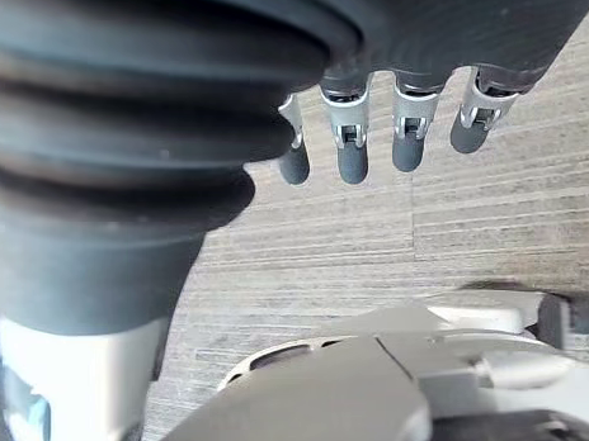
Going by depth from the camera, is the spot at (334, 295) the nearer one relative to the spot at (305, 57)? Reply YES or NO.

NO.

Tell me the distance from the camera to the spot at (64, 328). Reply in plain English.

The spot at (64, 328) sits about 70 mm away.

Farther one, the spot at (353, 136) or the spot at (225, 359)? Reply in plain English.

The spot at (225, 359) is the farther one.

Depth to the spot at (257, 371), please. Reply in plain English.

83 mm from the camera.

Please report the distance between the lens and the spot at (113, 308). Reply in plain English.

The camera is 65 mm from the spot at (113, 308).

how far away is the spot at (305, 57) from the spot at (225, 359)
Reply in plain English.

Looks like 829 mm.

